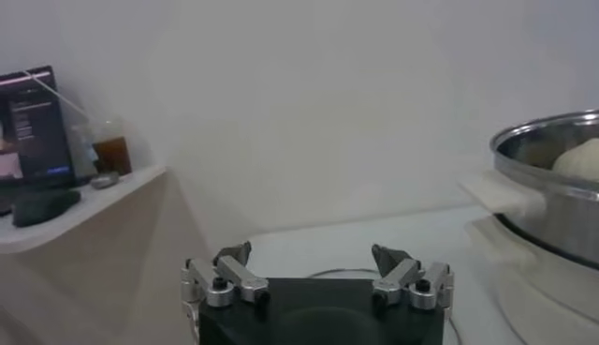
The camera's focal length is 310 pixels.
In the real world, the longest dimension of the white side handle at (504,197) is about 82 mm.
